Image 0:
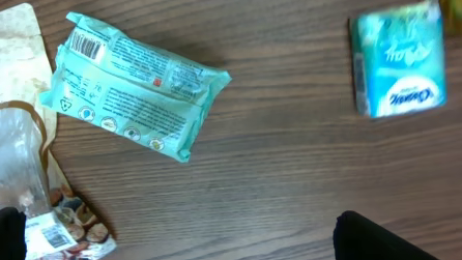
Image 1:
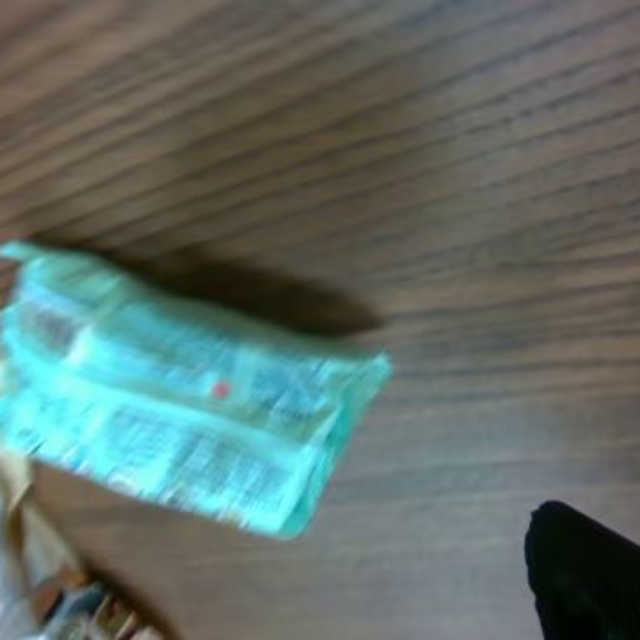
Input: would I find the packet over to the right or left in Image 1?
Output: left
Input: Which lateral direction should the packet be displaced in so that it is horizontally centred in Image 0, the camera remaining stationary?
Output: right
